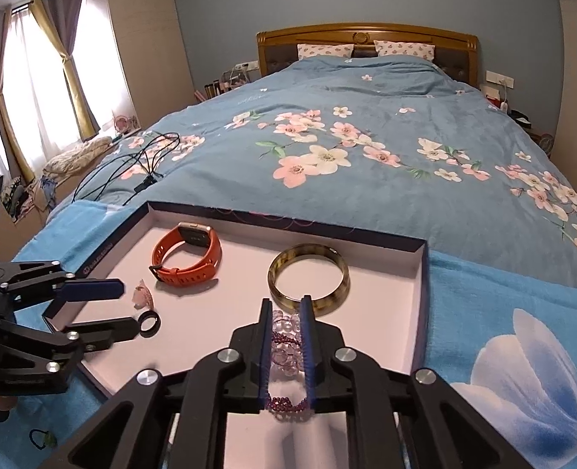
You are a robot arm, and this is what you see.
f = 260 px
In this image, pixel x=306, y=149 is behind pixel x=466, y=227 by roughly 17.1 centimeters.
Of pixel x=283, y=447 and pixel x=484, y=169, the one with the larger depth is pixel x=484, y=169.
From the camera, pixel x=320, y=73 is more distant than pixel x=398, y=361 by 130.3 centimeters.
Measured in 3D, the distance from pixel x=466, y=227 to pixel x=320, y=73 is 151.6 centimeters.
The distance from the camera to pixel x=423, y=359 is 11.4 centimeters.
